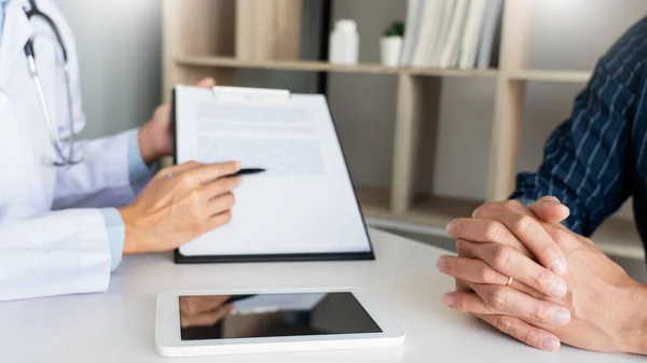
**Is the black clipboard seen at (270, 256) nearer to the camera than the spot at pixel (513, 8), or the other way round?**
The black clipboard seen at (270, 256)

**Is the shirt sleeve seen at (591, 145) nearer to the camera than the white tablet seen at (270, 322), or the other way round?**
The white tablet

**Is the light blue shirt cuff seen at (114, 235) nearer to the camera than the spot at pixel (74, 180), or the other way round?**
The light blue shirt cuff seen at (114, 235)

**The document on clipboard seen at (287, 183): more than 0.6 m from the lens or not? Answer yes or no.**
Yes

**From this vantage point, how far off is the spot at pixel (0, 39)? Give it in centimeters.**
109.4 cm

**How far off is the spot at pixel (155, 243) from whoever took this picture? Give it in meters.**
1.037 m

